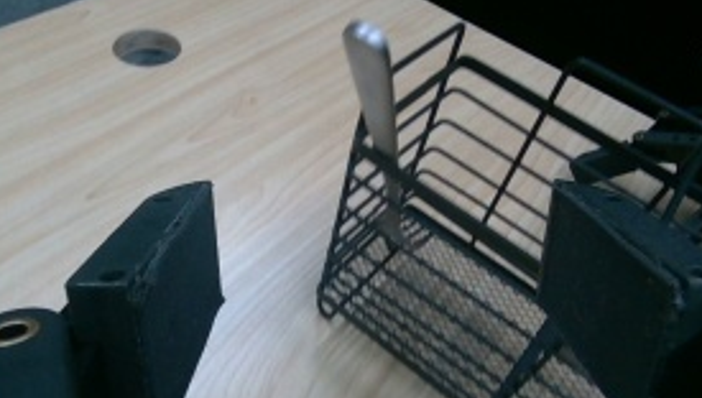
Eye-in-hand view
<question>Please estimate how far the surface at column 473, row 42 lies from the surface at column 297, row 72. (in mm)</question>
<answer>Best guess: 173 mm.</answer>
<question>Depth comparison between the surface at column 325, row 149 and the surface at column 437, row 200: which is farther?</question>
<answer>The surface at column 325, row 149 is farther.</answer>
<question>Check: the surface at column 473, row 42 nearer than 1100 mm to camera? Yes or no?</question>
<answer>yes</answer>
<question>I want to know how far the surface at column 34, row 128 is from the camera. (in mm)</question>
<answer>Roughly 354 mm from the viewpoint.</answer>
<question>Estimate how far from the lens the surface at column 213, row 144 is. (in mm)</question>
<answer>About 369 mm.</answer>
